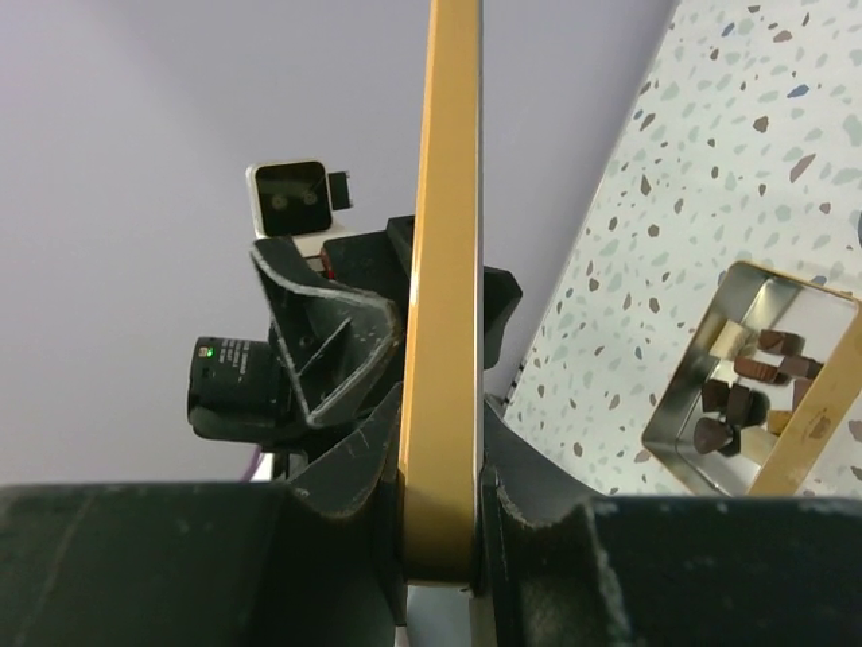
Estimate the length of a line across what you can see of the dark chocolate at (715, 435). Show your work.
Actual size ≈ 3.3 cm
Opposite edges: (694, 435), (733, 435)
Size in the image = 733 - 694 = 39 px
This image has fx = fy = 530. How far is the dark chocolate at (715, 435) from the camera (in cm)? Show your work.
Depth = focal length × actual size / size in the image = 530 × 3.3 / 39 = 44.8 cm
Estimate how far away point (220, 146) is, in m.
0.612
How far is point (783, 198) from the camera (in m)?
0.473
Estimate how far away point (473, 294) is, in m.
0.101
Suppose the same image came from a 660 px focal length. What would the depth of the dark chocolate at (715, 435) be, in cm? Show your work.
Depth = focal length × actual size / size in the image = 660 × 3.3 / 39 = 55.8 cm
